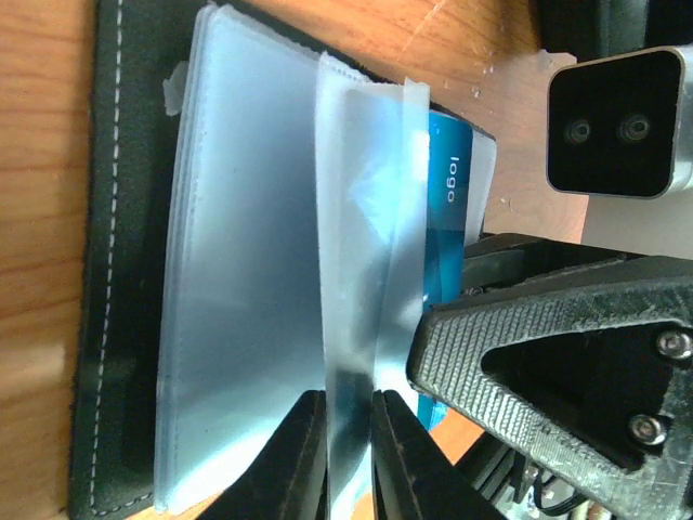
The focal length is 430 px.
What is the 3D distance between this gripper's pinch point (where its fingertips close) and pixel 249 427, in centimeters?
2.5

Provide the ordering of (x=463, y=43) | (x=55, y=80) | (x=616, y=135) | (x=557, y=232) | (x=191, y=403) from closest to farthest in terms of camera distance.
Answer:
(x=55, y=80) → (x=191, y=403) → (x=616, y=135) → (x=463, y=43) → (x=557, y=232)

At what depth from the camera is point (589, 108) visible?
136 mm

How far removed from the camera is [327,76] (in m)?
0.091

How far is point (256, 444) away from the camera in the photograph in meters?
0.105

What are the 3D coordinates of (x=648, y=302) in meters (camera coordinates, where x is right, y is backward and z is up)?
(0.067, -0.091, -0.009)

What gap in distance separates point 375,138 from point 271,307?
0.045 metres

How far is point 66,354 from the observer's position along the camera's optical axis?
0.244 feet

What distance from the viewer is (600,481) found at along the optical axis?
0.097m

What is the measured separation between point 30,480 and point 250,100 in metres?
0.080

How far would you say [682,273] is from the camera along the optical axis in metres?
0.095

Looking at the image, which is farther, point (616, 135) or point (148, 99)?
point (616, 135)

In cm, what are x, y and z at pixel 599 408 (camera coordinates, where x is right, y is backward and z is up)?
(6.6, -10.8, -3.8)

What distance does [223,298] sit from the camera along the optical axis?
0.291ft

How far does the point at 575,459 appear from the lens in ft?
0.314

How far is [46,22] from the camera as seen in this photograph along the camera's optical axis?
0.205 feet

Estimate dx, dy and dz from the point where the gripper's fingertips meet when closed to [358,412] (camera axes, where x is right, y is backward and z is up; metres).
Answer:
(0.002, 0.005, 0.003)

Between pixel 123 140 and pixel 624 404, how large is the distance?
125 millimetres

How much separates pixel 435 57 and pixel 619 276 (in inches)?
3.55

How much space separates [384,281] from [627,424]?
71mm

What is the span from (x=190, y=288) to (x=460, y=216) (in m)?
0.070

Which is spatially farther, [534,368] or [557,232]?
[557,232]

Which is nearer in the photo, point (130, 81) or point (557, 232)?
point (130, 81)

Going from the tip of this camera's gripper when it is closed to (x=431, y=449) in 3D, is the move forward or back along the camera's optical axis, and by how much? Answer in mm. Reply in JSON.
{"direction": "back", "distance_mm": 29}

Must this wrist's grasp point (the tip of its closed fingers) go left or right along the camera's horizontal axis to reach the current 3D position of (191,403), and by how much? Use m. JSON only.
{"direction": "left", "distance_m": 0.033}

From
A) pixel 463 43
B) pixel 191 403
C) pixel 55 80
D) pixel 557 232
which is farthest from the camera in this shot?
pixel 557 232

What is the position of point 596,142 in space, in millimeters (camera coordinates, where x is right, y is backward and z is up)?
(83, -137, 39)
